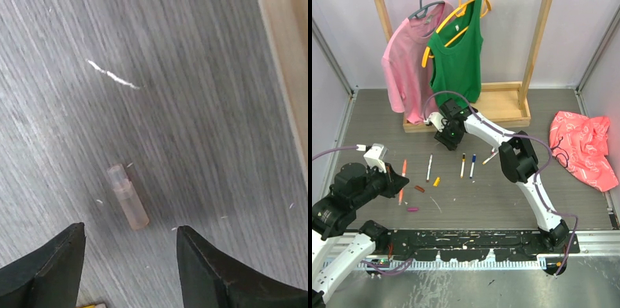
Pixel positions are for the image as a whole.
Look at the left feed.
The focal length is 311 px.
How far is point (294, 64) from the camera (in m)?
0.120
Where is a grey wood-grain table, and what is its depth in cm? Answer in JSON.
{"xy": [5, 157], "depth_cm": 14.9}
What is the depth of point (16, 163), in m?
0.150
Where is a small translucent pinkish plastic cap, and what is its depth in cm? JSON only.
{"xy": [127, 206], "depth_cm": 16.0}
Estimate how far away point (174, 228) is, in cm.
16.6
